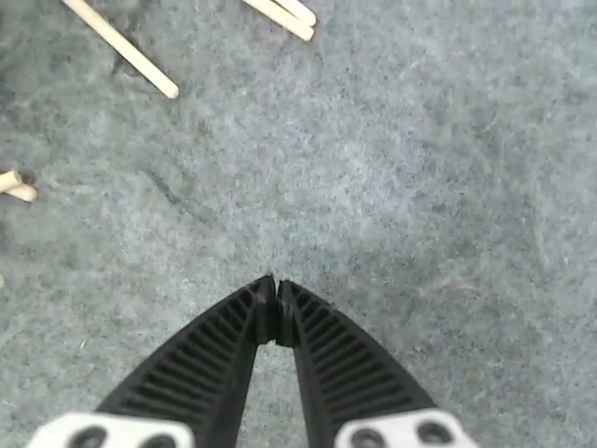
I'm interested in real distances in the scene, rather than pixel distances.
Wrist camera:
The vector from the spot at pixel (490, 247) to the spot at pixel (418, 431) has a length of 13.0 centimetres.
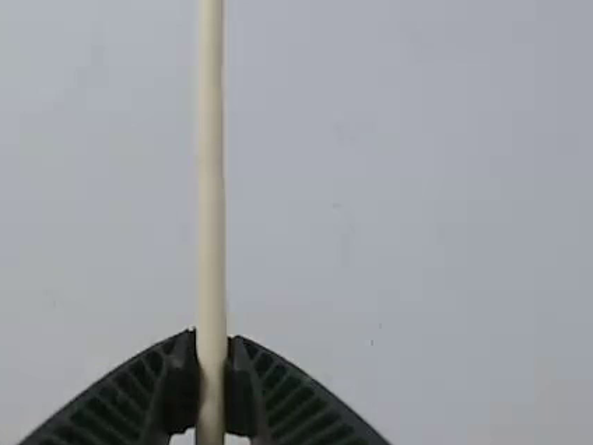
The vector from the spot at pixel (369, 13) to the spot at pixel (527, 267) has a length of 13.8 centimetres.
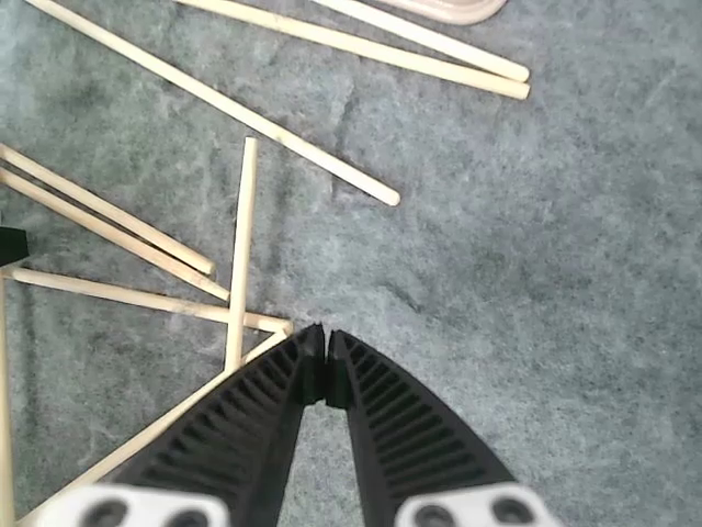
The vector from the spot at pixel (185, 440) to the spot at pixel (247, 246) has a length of 12.0 centimetres.
